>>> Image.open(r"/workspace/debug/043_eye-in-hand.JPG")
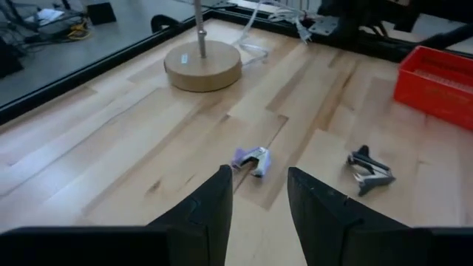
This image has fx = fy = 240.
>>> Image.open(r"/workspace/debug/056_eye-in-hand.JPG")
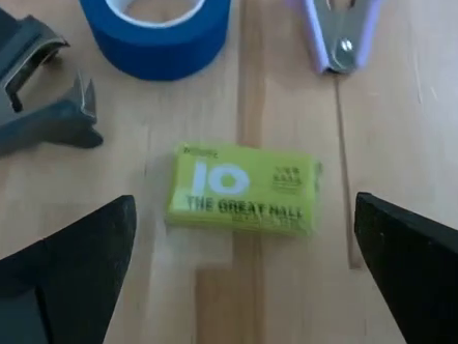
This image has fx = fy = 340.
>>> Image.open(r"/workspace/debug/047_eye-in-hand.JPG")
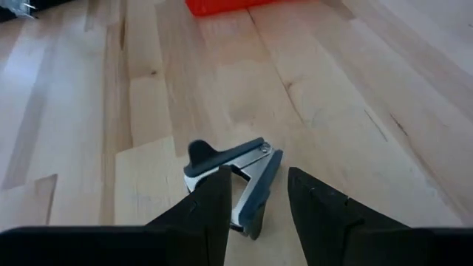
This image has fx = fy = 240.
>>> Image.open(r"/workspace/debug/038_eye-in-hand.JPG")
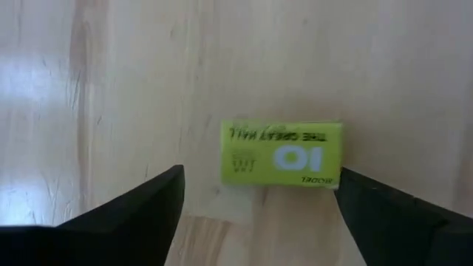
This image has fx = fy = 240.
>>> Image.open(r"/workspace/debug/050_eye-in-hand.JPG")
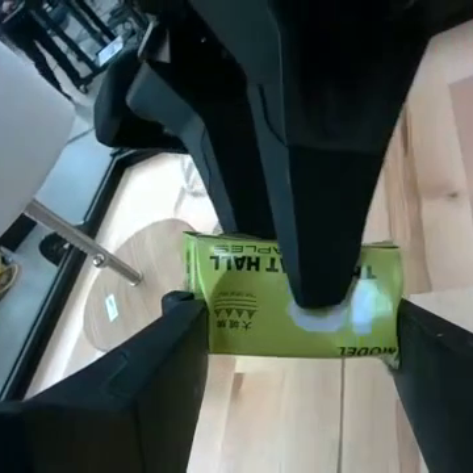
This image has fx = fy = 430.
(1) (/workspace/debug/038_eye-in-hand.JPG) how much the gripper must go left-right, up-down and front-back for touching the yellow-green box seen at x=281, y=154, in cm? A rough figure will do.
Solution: Right: 1 centimetre, up: 1 centimetre, back: 0 centimetres.
